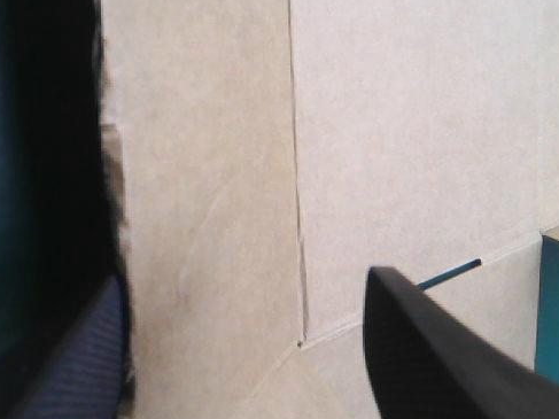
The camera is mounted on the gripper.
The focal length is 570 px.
**Tell me how far into the scene the board at (405, 87) sits, measured from the camera. No need to be exact.**
roughly 240 millimeters

**How far laterally do the gripper fingers have to travel to be aligned with the board at (405, 87)? No need to be exact.**
70 millimeters right

